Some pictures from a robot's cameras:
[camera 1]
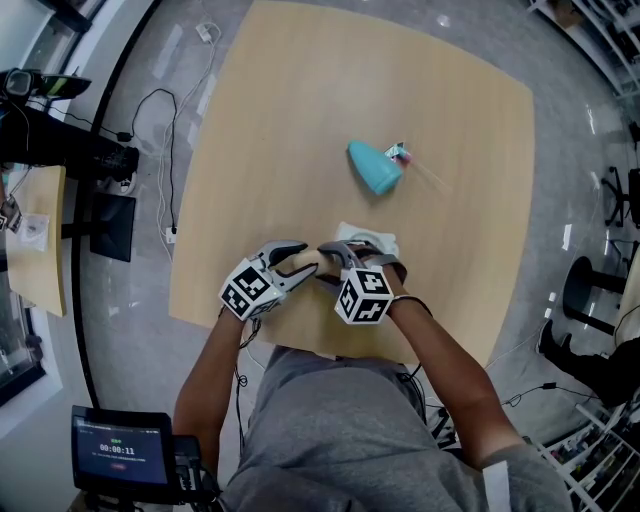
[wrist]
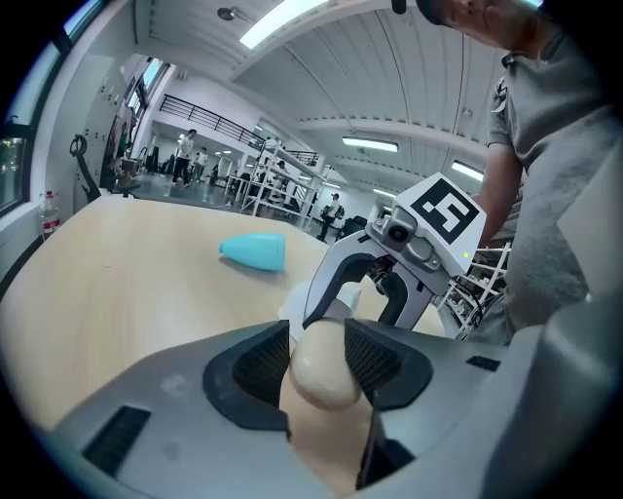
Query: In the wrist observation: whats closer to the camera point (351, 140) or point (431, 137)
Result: point (431, 137)
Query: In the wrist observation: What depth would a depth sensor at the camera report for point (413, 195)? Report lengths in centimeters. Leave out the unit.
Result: 12
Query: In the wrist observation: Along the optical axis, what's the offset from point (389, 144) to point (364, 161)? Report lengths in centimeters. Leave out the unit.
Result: 186
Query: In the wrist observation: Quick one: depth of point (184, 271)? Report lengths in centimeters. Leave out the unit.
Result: 21
